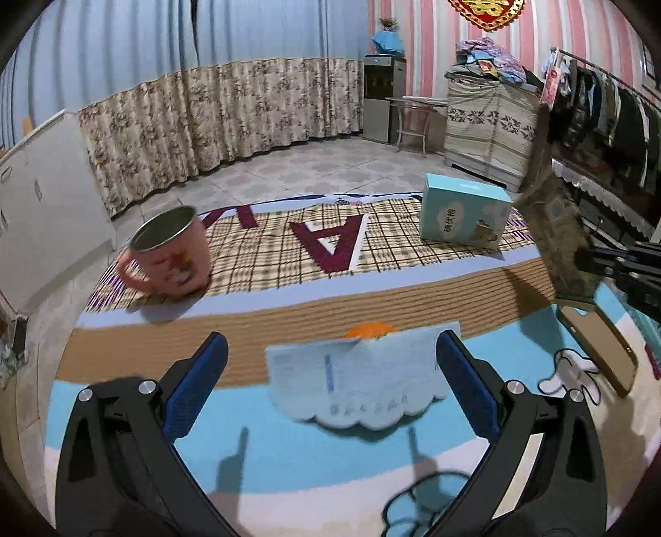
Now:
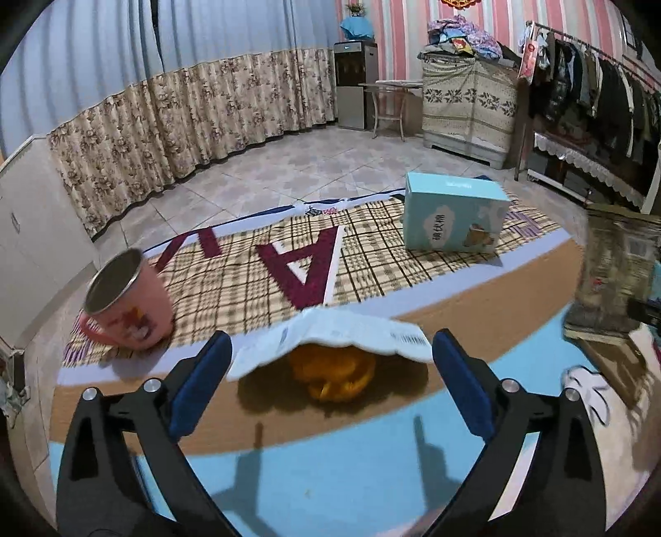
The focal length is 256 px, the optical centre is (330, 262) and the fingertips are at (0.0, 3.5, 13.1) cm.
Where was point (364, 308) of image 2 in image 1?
[383, 277]
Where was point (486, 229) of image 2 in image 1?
[490, 226]
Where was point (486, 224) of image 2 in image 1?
[491, 221]
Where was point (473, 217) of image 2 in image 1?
[480, 214]
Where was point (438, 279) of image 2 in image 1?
[447, 263]
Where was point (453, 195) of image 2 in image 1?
[464, 193]
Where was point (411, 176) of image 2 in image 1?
[430, 176]
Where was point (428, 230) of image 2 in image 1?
[440, 222]
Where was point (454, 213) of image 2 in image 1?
[464, 209]
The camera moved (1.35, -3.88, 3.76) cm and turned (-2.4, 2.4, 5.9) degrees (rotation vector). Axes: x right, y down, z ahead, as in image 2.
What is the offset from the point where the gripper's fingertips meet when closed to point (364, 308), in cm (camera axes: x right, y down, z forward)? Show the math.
In image 1: (383, 277)
Lens distortion: small
With the camera's turn undone = (383, 277) rotated by (2.4, -2.4, -5.9) degrees = (373, 261)
Parallax in y = 261 - 308 = -47 px
Pixels from centre = 261 - 262 = -1 px
Depth = (focal length * move down - pixels from centre * move ahead) / parallax = (256 * (-3.88) - (-1) * 3.76) / (-47) = (-993.28 - (-3.76)) / (-47) = -989.52 / (-47) = 21.1 cm
Right of the camera = (x - centre x) * depth / focal length = (364 - 330) * 21.1 / 256 = 2.8 cm
Down from the camera = (y - centre y) * depth / focal length = (308 - 262) * 21.1 / 256 = 3.8 cm
Offset = (right, down, depth) - fingertips = (2.8, 3.8, 21.1) - (0.0, 3.5, 13.1) = (2.8, 0.3, 8.0) cm
Between the fingers? no
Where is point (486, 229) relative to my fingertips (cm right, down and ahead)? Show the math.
In image 1: (490, 226)
Lens distortion: too large to triangulate
Estimated depth ~ 22.9 cm
Right of the camera ~ 16.2 cm
Down from the camera ~ -3.4 cm
Offset = (right, down, depth) - fingertips = (16.2, -3.4, 22.9) - (0.0, 3.5, 13.1) = (16.2, -6.9, 9.8) cm
Between the fingers? no
